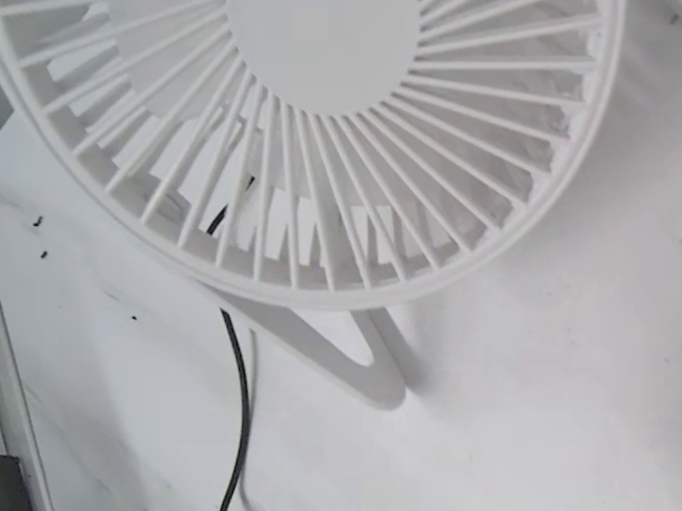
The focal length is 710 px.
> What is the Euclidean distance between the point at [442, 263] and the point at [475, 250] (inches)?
A straight line from the point at [442, 263] to the point at [475, 250] would be 0.3 in long.
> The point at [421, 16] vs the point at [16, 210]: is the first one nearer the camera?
yes
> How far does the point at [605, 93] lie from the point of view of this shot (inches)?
The depth at the point at [605, 93] is 6.0 in.
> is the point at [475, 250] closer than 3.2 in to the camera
no
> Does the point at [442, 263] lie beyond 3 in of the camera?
yes
